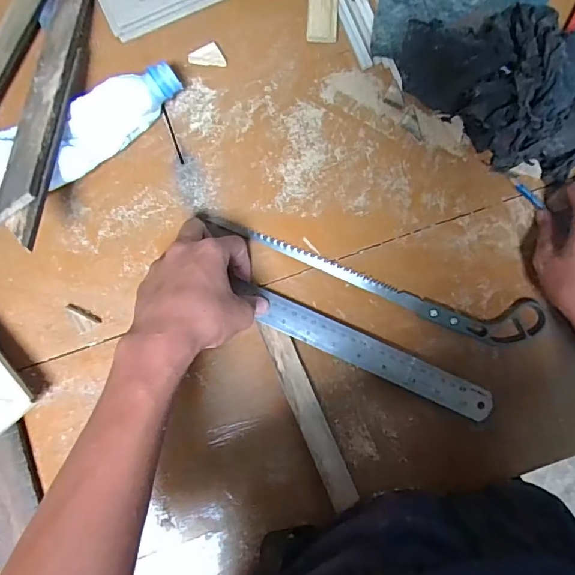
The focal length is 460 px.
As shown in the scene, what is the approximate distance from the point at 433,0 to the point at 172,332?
1.377ft

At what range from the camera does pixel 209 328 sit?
0.34 metres

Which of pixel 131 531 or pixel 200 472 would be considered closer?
pixel 131 531

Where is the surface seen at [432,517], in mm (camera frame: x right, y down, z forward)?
(106, 168, 334)

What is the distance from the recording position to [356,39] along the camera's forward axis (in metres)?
0.46

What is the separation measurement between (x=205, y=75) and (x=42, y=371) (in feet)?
1.07

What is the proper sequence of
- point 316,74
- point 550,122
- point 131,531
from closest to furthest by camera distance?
point 131,531, point 550,122, point 316,74

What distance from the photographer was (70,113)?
423 millimetres

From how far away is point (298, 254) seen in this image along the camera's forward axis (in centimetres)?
44.4

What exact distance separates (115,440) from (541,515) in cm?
32.1

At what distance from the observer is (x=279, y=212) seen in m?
0.45

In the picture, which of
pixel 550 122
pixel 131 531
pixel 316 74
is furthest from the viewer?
pixel 316 74

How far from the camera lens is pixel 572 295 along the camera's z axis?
36.8cm

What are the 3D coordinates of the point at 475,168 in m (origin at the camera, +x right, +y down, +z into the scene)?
(0.186, -0.117, 0.452)

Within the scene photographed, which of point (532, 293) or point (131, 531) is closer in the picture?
point (131, 531)

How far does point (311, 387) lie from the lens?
425 mm

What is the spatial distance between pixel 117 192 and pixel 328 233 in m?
0.21

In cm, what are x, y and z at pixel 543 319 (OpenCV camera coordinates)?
(24.1, 3.0, 43.1)

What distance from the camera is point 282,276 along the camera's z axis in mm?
445

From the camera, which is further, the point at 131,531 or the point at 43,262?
the point at 43,262

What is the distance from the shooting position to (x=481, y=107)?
0.42 m

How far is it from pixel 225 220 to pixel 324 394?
19.2 cm

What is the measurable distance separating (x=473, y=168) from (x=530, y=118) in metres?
0.06
